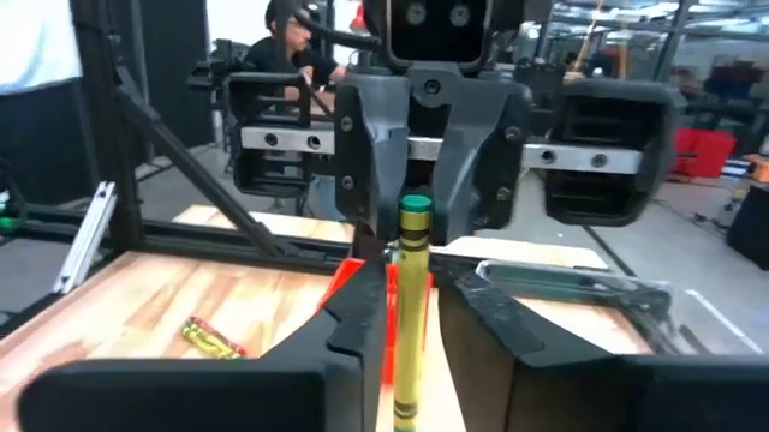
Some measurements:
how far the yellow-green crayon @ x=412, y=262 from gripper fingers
Approximately 9 mm
